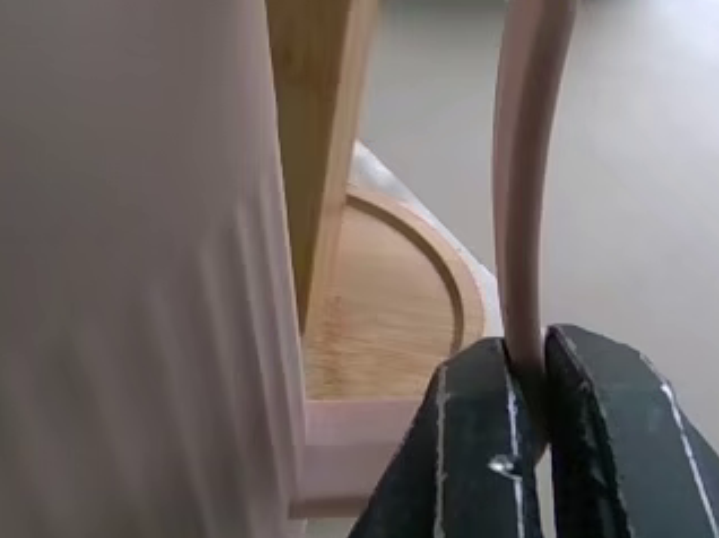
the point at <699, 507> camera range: 6.4 centimetres
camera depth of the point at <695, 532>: 6.3 centimetres
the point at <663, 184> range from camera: 36.4 centimetres
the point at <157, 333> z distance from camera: 8.1 centimetres
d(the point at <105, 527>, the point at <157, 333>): 2.0 centimetres
